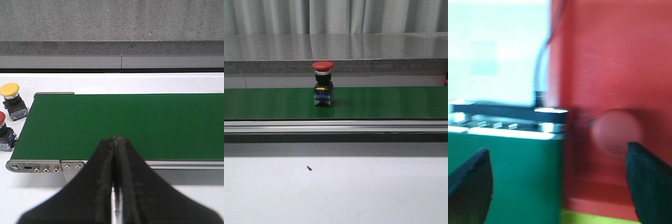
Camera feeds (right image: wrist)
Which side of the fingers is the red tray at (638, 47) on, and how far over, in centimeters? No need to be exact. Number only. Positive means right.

8

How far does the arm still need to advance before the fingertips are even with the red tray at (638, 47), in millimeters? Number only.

161

